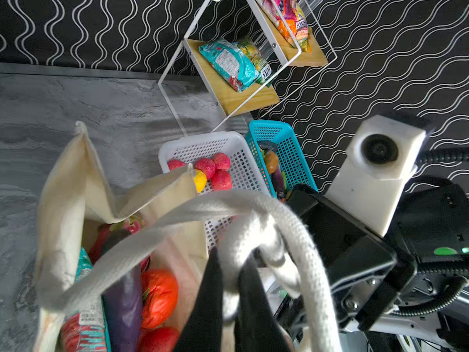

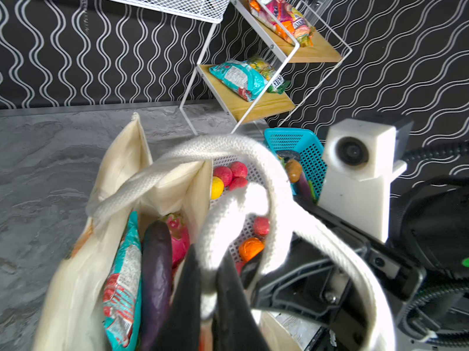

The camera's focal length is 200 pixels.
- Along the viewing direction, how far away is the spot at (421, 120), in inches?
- 22.0 inches
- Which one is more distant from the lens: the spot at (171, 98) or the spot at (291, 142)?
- The spot at (291, 142)
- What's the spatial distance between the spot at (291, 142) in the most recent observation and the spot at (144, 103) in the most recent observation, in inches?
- 20.8 inches
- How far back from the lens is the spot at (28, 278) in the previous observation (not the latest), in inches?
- 11.7 inches
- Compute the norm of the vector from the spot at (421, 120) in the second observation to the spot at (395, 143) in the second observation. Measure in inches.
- 22.8 inches
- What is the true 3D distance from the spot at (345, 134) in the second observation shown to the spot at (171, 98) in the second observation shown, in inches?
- 24.7 inches
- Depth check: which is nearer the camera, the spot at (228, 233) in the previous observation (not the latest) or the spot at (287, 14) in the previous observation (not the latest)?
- The spot at (228, 233) in the previous observation (not the latest)
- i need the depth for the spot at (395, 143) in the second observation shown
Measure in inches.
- 5.3 inches
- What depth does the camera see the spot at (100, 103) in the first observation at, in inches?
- 17.4 inches
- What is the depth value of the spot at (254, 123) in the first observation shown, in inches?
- 24.5 inches
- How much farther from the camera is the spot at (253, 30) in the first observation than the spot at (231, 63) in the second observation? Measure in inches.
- 4.3 inches
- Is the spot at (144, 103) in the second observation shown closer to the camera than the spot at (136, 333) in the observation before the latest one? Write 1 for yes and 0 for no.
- 0
